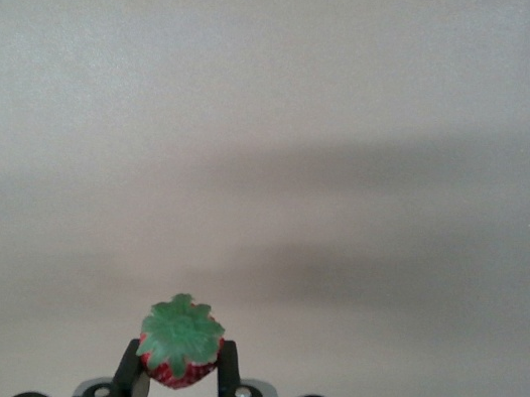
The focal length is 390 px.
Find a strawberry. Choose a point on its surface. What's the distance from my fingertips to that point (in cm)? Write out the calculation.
Where the fingertips would meet: pixel (184, 364), depth: about 16.4 cm
Strawberry: pixel (181, 339), depth: about 13.6 cm
Ahead = object depth - fingertip depth = 13.6 - 16.4 = -2.8 cm
Right of the fingertips: about 0.1 cm
Down from the fingertips: about -1.9 cm
Straight-line distance = sqrt(ahead^2 + right^2 + down^2) = sqrt((-2.8)^2 + 0.1^2 + (-1.9)^2) = 3.4 cm
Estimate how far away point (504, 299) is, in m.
0.273
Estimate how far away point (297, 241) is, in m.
0.273
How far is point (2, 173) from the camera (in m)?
0.278
